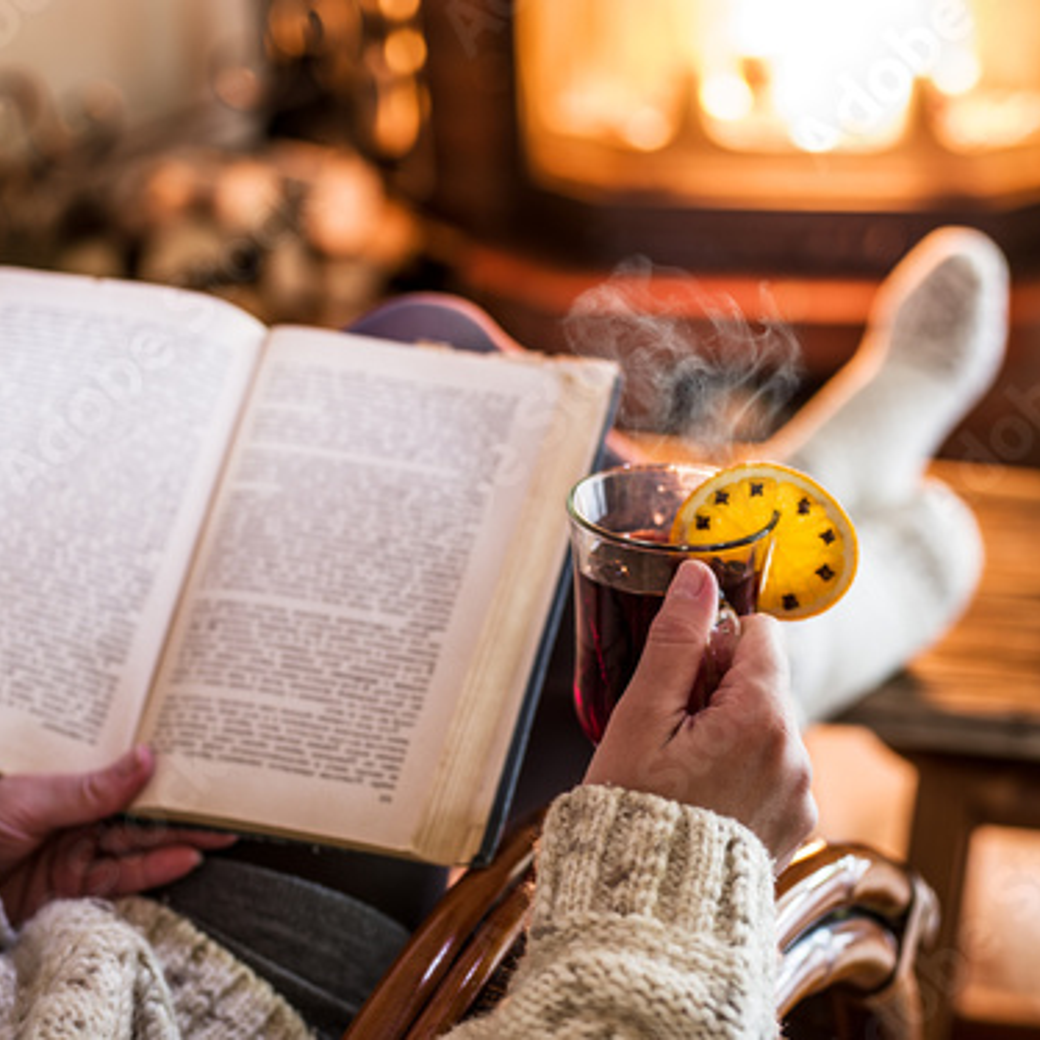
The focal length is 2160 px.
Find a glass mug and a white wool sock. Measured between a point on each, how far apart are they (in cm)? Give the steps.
Glass mug: pixel (644, 578), depth ≈ 78.6 cm
White wool sock: pixel (905, 375), depth ≈ 131.6 cm
Offset in the image plane ≈ 21.2 cm
Depth offset = 131.6 − 78.6 = 53.0 cm
Distance = √(offset in the image plane² + depth offset²) = √(21.2² + 53.0²) = 57.1 cm
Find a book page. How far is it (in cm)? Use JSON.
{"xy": [345, 586], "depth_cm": 90.5}
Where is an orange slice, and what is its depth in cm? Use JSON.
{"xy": [791, 542], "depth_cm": 81.2}
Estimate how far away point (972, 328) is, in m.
1.313
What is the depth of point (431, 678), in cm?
87.9
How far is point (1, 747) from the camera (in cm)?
89.7
